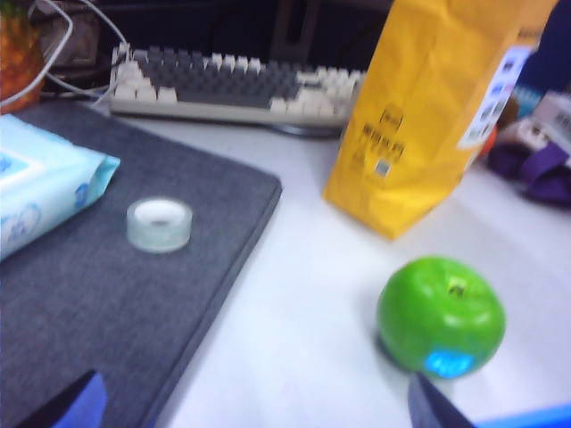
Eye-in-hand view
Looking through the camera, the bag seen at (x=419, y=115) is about 34.3 cm away.
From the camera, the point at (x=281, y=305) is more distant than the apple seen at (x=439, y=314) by 6.5 cm.
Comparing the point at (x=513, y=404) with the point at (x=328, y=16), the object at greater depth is the point at (x=328, y=16).
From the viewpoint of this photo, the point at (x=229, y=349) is 26.9 cm away.
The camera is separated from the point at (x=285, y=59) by 64.1 cm.
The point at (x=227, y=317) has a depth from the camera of 29.0 cm.
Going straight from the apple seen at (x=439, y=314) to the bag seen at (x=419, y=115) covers 17.5 cm.
